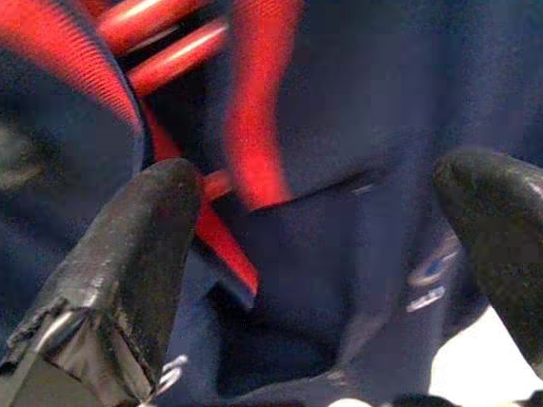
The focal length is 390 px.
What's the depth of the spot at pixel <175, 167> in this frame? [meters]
About 0.088 meters
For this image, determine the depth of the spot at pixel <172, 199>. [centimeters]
About 8.1 centimeters
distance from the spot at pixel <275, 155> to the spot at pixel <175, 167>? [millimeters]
About 54 millimeters
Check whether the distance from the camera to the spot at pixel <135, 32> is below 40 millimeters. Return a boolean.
False
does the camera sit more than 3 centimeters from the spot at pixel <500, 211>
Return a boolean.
True
